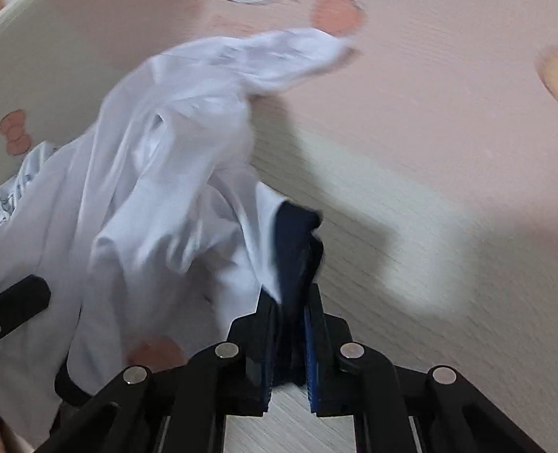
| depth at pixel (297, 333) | 11 cm |
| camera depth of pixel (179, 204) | 14 cm |
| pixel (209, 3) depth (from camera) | 33 cm |
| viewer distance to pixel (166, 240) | 14 cm |
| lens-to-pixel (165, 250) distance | 14 cm |
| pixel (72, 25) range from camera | 24 cm |
